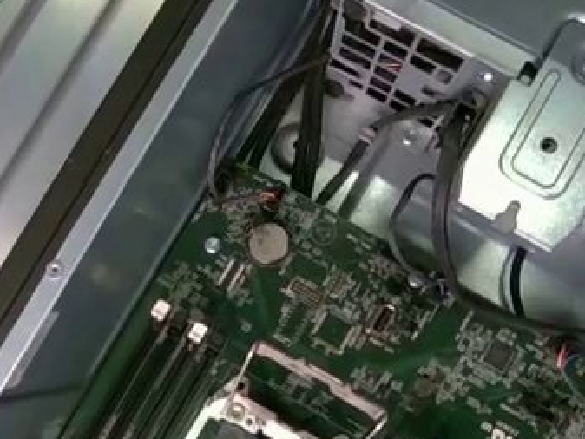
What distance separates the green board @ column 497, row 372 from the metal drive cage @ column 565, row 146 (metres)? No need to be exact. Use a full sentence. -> The distance separating the green board @ column 497, row 372 and the metal drive cage @ column 565, row 146 is roughly 0.12 meters.
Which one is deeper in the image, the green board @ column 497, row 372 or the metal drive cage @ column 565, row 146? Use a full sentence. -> Of the metal drive cage @ column 565, row 146 and the green board @ column 497, row 372, the one sitting further away is the green board.
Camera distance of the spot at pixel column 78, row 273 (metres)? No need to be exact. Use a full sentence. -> The distance from the camera to the spot at pixel column 78, row 273 is 0.19 meters.
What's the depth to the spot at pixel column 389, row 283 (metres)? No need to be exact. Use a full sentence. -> The distance from the camera to the spot at pixel column 389, row 283 is 0.34 meters.
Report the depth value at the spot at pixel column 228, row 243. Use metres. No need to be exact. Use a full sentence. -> Seen from the camera, the spot at pixel column 228, row 243 lies at a depth of 0.34 meters.
